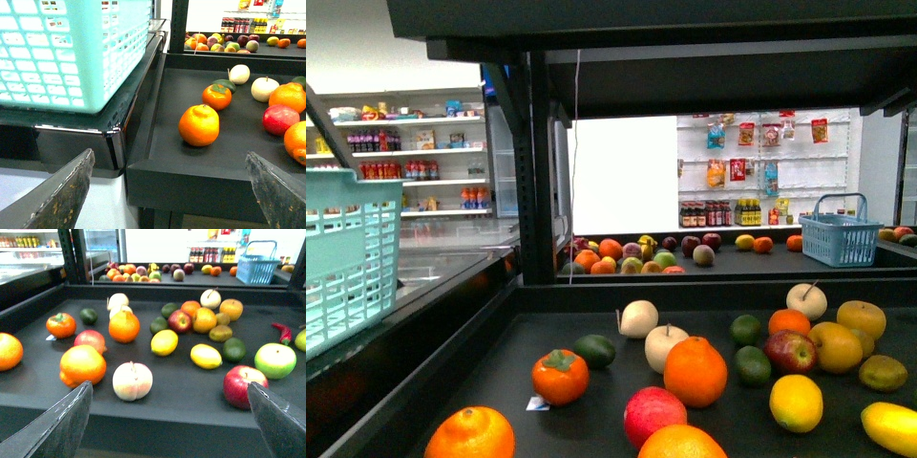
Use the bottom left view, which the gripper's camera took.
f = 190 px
the bright yellow elongated lemon at 206,356 lateral displacement from the fingertips (cm) = right 12.5
remaining stroke from the fingertips to the bright yellow elongated lemon at 206,356 (cm) = 32.7
